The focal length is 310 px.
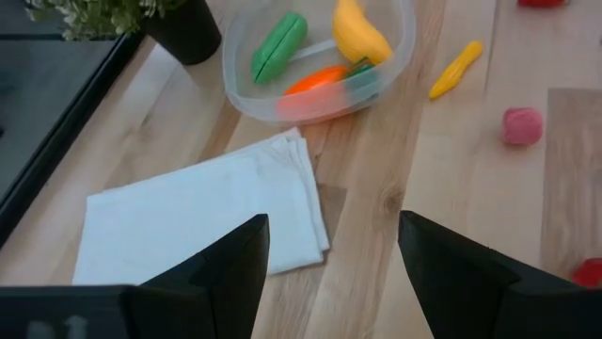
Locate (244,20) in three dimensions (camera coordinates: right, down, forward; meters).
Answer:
(-0.068, -0.173, 0.344)

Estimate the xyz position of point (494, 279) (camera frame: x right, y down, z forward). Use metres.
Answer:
(0.038, 0.021, 0.060)

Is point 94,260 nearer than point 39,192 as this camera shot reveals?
Yes

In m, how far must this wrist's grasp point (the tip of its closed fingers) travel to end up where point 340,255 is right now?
0.134

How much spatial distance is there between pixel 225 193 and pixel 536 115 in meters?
0.251

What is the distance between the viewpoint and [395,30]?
0.871ft

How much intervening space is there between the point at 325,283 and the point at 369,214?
0.206ft

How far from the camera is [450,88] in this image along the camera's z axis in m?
0.263

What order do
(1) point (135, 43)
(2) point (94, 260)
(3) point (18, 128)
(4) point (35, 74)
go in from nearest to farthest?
(2) point (94, 260) → (1) point (135, 43) → (3) point (18, 128) → (4) point (35, 74)

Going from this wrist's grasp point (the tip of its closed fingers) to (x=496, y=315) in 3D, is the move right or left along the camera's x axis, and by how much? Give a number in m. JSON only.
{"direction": "right", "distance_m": 0.028}

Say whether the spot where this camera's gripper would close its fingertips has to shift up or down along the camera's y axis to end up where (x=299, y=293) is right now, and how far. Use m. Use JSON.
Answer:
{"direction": "down", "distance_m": 0.072}

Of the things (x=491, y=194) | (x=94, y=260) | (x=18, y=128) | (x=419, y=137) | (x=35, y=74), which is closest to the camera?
(x=491, y=194)

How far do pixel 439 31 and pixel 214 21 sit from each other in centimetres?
29.2

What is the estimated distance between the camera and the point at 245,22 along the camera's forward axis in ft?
1.126

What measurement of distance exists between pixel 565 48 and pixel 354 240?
0.778 ft

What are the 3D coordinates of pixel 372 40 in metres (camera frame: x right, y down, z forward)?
(0.061, -0.117, 0.267)

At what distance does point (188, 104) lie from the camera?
0.360 metres

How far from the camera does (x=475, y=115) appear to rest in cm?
24.9

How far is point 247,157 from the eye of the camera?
28.5cm

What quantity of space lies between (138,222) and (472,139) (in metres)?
0.311

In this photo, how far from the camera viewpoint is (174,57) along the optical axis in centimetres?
40.8

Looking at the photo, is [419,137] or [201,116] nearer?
[419,137]

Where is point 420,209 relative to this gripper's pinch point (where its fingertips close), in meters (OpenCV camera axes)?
(0.079, 0.009, 0.121)

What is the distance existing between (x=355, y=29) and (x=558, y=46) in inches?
6.70

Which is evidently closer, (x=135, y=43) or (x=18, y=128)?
(x=135, y=43)

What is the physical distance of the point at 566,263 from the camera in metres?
0.190

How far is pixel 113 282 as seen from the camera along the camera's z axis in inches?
10.89
